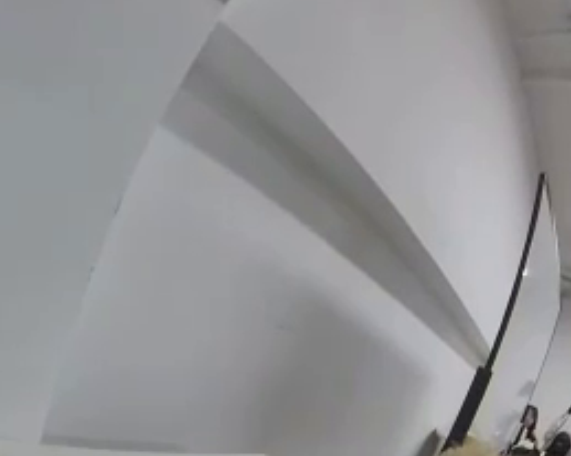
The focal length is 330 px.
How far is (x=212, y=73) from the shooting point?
2.307 ft

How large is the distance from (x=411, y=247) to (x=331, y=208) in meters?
0.383

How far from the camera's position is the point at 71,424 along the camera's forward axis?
1.643 feet

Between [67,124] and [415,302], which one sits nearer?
[67,124]

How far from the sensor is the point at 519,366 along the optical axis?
6.105 feet

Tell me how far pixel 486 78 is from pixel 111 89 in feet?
5.825

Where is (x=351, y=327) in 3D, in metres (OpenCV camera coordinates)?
(0.239, 0.340, 1.130)

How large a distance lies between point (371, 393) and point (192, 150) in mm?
1172

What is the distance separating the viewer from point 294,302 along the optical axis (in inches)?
36.40

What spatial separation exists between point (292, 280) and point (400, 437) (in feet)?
4.370

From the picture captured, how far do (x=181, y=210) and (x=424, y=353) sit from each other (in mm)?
1451

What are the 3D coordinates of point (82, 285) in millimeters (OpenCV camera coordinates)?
(-268, 65, 387)

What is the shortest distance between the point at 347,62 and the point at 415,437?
1.979 metres

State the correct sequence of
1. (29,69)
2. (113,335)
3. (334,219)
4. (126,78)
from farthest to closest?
(334,219) > (113,335) > (126,78) > (29,69)

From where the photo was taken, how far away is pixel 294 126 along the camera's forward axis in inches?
32.16

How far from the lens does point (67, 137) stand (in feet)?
1.236

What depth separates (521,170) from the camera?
2.078 metres

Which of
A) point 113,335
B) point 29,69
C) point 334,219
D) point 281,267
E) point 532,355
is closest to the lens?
point 29,69

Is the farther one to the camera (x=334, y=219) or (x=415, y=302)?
(x=415, y=302)

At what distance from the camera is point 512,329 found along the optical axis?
1866 millimetres

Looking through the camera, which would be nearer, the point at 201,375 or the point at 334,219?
the point at 201,375

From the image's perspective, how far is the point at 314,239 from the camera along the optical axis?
3.175ft

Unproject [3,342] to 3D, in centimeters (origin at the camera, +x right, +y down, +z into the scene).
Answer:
(-35.3, 12.4, 31.0)
